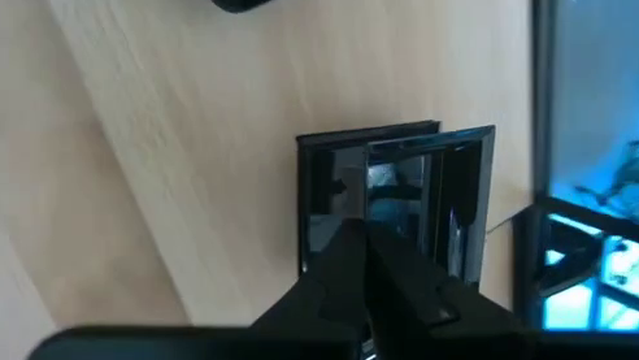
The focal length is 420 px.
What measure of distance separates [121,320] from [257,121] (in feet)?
0.306

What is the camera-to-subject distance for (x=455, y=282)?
7.4 centimetres

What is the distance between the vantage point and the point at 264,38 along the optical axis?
0.169 metres

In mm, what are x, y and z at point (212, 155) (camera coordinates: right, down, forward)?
(-41, -9, 163)

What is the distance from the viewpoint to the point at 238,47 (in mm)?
164

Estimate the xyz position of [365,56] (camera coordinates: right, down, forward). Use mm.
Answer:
(21, -57, 197)

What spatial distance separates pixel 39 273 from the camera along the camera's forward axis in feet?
0.475

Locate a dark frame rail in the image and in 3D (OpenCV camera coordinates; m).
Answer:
[542, 100], at (0.144, -0.051, 0.277)

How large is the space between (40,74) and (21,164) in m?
0.029

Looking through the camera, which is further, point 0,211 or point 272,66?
point 272,66

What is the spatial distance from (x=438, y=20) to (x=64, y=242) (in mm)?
192

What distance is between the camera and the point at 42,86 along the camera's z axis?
5.26 inches

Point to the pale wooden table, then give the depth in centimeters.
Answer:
[140, 165], 15.1 centimeters

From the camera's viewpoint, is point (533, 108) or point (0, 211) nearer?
point (0, 211)

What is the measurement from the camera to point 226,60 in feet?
0.532

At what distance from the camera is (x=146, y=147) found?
5.92 inches

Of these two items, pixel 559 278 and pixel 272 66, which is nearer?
pixel 272 66

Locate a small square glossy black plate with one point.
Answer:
(451, 198)

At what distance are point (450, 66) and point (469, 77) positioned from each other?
0.056ft

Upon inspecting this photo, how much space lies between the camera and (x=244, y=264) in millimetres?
180
